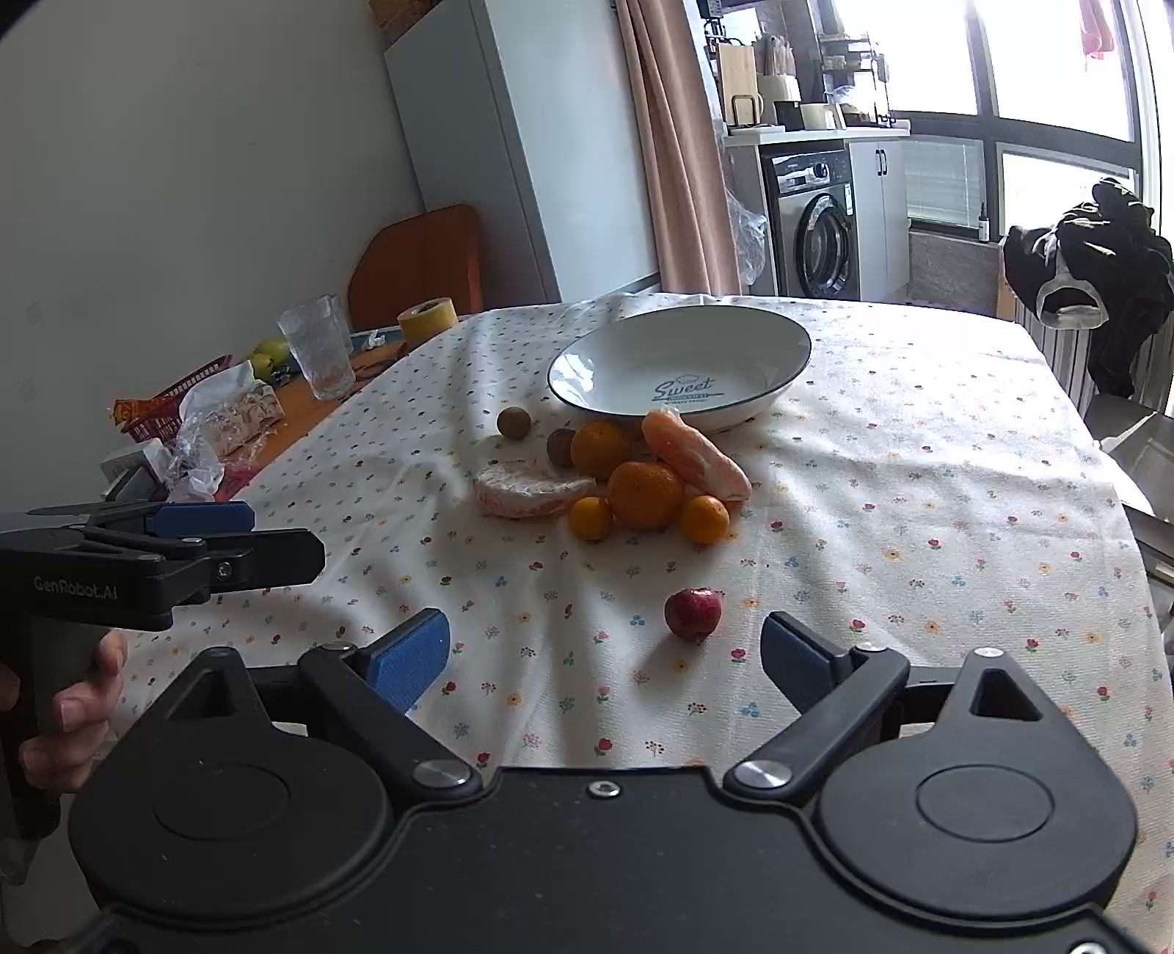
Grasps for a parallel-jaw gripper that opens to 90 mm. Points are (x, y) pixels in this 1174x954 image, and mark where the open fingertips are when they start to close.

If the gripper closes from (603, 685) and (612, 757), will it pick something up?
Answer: No

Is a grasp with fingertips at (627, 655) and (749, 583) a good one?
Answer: Yes

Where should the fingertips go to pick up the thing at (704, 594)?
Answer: [[668, 671], [719, 580]]

